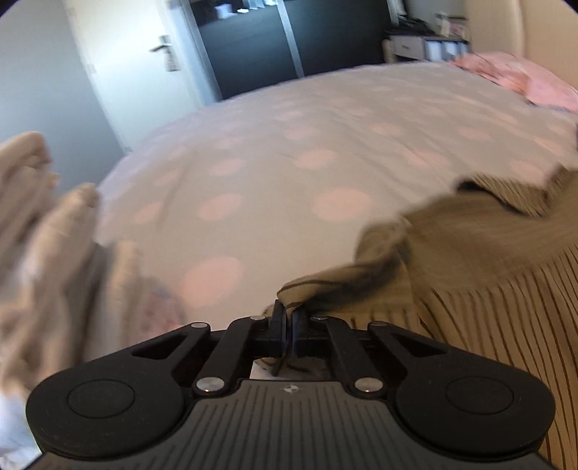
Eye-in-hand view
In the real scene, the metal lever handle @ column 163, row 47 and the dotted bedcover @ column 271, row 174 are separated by 2028 millimeters, point to point.
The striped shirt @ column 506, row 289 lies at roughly 163 millimeters from the camera.
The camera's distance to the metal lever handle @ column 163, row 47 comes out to 1529 millimeters.
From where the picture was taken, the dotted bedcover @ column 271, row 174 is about 426 millimeters away.
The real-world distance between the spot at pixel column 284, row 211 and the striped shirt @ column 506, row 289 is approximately 265 millimeters.
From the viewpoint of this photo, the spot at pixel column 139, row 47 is 1478 millimeters away.
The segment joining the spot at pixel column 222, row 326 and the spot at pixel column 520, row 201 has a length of 345 millimeters.
